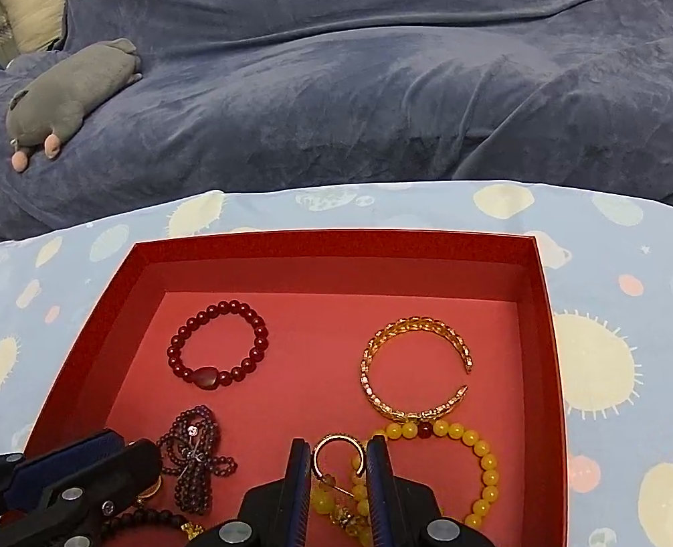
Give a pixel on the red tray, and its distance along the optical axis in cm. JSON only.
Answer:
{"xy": [550, 369], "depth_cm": 14.7}

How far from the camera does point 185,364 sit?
0.23 meters

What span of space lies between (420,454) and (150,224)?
0.31 meters

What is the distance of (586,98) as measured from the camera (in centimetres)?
59.2

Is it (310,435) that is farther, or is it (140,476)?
(310,435)

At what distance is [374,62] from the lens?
27.39 inches

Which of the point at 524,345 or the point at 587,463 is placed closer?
the point at 587,463

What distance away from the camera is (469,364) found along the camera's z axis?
0.20 m

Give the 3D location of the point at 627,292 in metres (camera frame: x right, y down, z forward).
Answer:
(0.184, 0.004, 0.218)

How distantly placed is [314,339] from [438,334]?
0.225ft

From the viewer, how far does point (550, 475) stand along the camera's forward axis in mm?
122

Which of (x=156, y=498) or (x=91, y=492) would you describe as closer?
(x=91, y=492)

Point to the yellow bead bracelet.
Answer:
[455, 466]

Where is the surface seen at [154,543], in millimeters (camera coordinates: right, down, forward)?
(-92, 128, 158)

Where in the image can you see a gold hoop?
(336, 451)

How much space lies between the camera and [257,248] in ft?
0.78

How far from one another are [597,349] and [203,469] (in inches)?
8.61

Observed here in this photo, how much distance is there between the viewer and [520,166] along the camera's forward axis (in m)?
0.68

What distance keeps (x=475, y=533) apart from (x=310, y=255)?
0.603ft

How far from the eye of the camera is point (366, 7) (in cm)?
88.7
